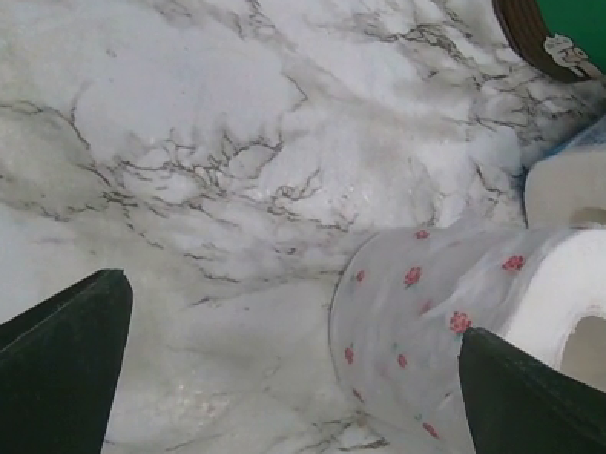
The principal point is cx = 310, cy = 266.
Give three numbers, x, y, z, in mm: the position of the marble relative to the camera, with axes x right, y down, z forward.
(-55, -78, 266)

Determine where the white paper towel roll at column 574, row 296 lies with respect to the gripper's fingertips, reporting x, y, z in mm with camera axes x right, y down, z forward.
(107, -7, 79)

